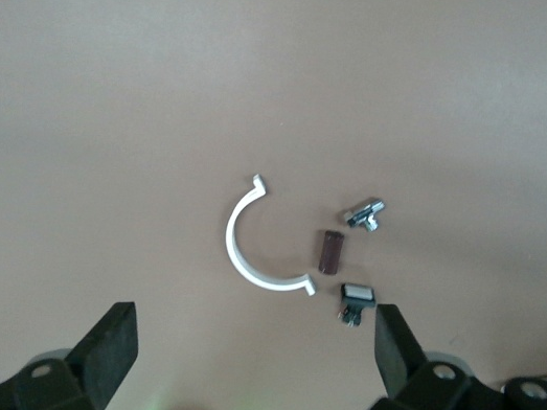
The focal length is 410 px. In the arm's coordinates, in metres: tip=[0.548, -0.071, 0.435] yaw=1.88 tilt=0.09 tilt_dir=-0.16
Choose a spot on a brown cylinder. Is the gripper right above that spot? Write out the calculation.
Brown cylinder: pixel (333, 245)
Spot straight below the gripper: (286, 167)
Error right in the image ≈ 0.068 m
Error up in the image ≈ -0.113 m
Image right, in the arm's axes = (cos(yaw), sin(yaw)) = (cos(1.88), sin(1.88)) = (-0.304, 0.953)
Image up, in the arm's axes = (-sin(yaw), cos(yaw)) = (-0.953, -0.304)
Move = error right × image right + error up × image up = 0.068 × (-0.304, 0.953) + (-0.113) × (-0.953, -0.304) = (0.087, 0.099) m
Target = tip + move = (0.548, -0.071) + (0.087, 0.099) = (0.635, 0.028) m
Distance to move = √(0.087² + 0.099²) = 0.132 m
Lined up (within 0.02 m)? 0.132 ≥ 0.02, so no
